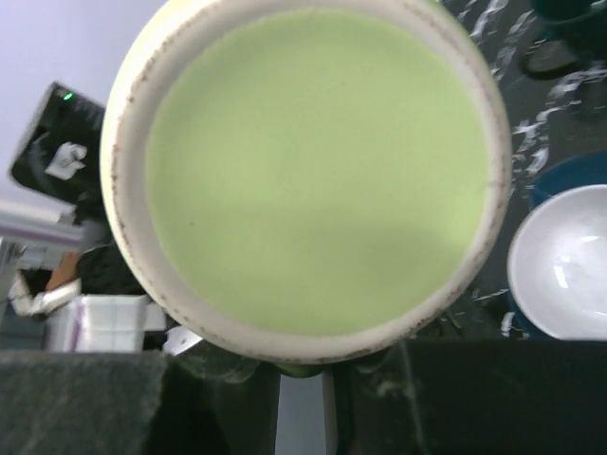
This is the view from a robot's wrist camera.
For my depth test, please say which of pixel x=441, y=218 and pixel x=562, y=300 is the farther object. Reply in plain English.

In this photo, of pixel x=441, y=218 and pixel x=562, y=300, the more distant one is pixel x=562, y=300.

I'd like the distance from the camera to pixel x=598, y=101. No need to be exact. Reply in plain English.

From the lens, pixel x=598, y=101 is about 35 centimeters away.

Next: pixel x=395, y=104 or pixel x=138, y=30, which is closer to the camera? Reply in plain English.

Out of pixel x=395, y=104 and pixel x=138, y=30, closest to the camera is pixel x=395, y=104.

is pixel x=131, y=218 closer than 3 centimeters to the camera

No.

